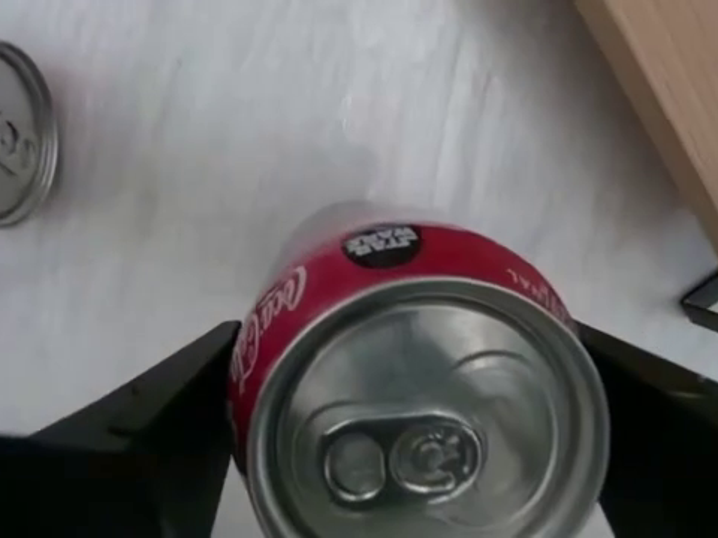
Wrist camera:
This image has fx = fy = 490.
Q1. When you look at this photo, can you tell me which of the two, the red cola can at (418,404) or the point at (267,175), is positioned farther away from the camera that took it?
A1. The point at (267,175)

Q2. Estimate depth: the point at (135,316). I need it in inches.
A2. 7.3 inches

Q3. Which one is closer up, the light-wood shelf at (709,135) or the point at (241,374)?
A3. The point at (241,374)

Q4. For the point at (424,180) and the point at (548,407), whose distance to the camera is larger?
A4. The point at (424,180)

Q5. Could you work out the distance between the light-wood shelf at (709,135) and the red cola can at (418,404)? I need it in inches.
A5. 5.5 inches

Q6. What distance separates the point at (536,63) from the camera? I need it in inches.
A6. 7.2 inches

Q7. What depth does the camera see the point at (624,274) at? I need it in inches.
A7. 8.0 inches

